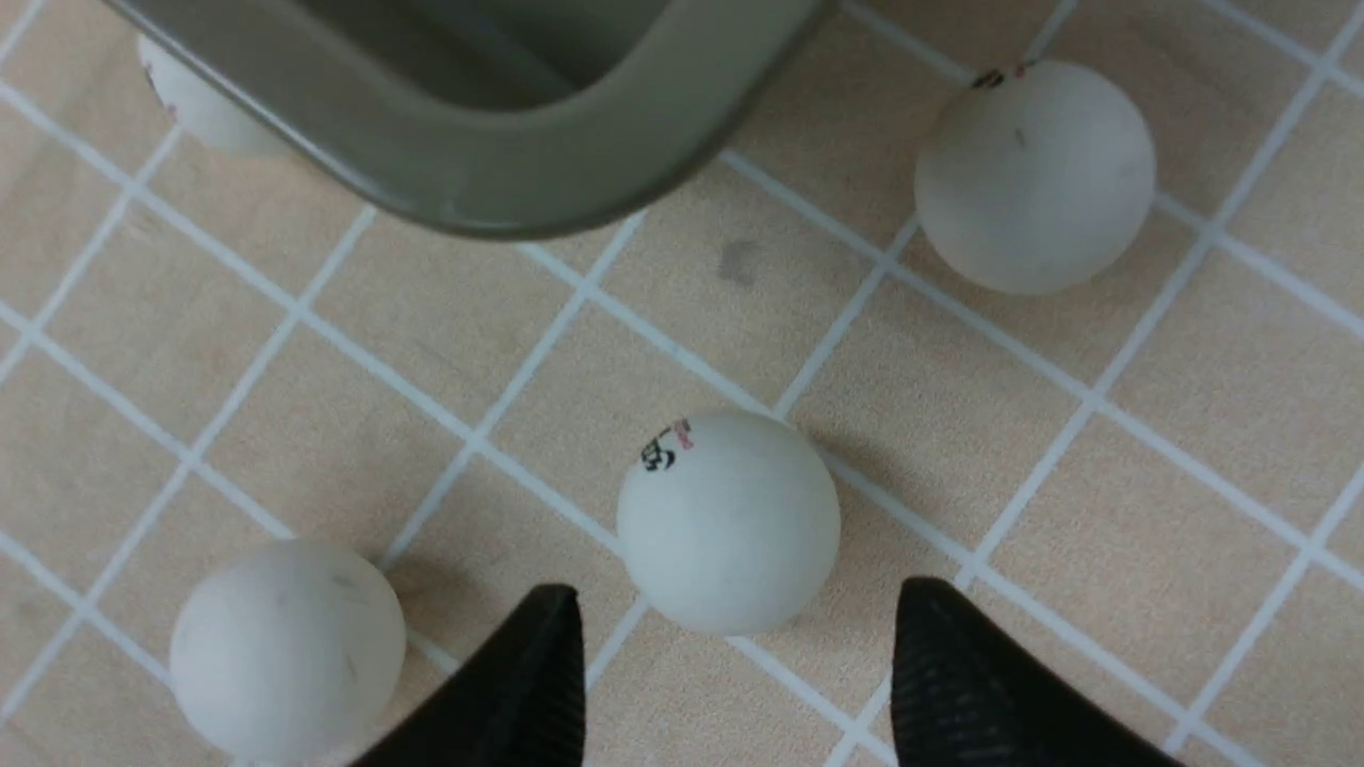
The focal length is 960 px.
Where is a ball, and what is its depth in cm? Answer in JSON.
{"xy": [727, 512], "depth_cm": 15.9}
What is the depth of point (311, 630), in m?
0.167
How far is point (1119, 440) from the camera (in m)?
0.190
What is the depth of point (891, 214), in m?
0.198
